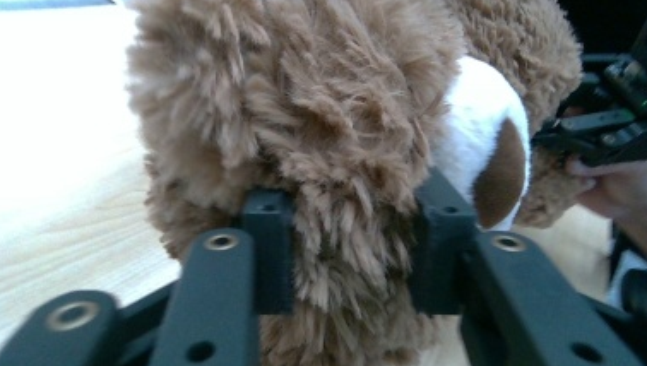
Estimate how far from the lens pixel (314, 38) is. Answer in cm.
8.7 centimeters.
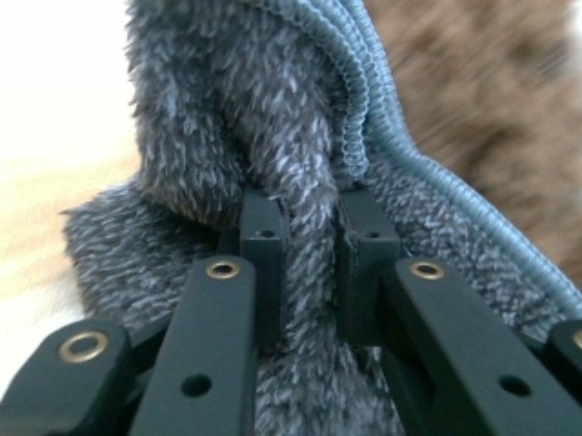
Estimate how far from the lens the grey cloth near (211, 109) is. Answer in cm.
10.0 centimeters.
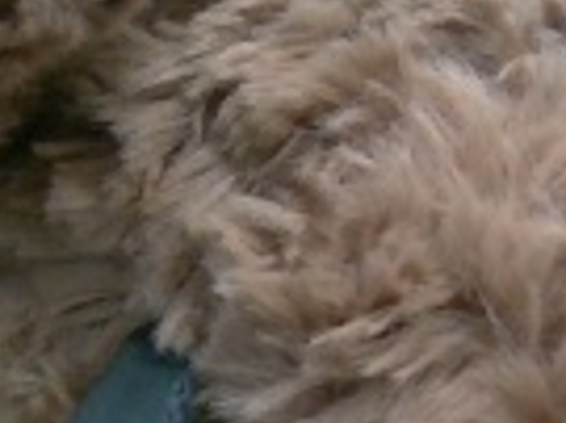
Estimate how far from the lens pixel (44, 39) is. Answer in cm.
9.6 centimeters.
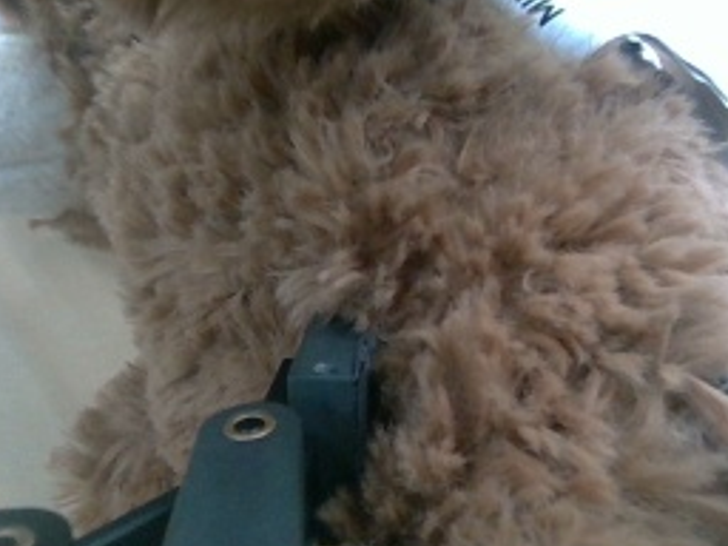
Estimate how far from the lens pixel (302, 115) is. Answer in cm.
9.2 centimeters.
